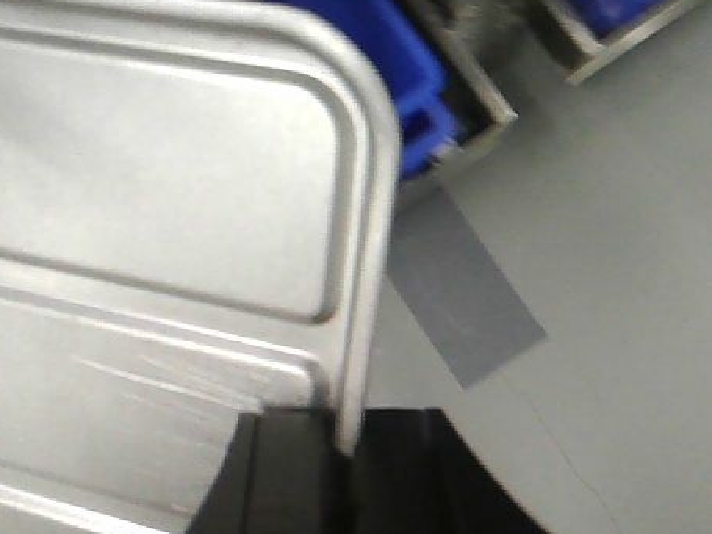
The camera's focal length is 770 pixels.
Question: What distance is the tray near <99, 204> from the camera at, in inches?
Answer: 5.4 in.

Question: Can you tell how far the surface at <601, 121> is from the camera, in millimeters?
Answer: 1110 mm.

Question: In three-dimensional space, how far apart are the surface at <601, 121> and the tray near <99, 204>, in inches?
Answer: 42.0 in.

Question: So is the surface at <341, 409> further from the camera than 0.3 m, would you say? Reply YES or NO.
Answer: NO.

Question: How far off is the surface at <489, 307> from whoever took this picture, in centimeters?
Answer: 110.9 cm.

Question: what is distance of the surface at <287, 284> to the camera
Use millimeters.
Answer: 131 mm.

